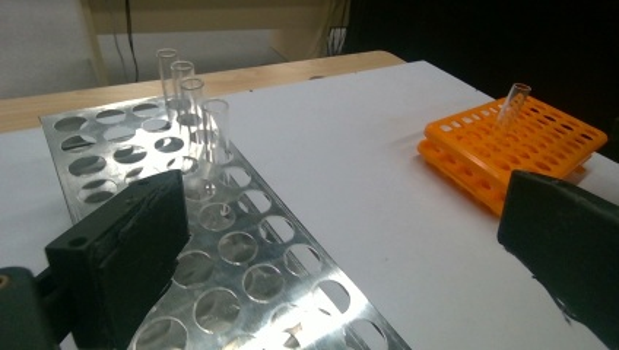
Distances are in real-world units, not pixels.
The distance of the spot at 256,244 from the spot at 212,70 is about 195 cm.
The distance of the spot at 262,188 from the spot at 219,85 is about 32 cm.
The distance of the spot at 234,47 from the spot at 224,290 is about 235 cm.
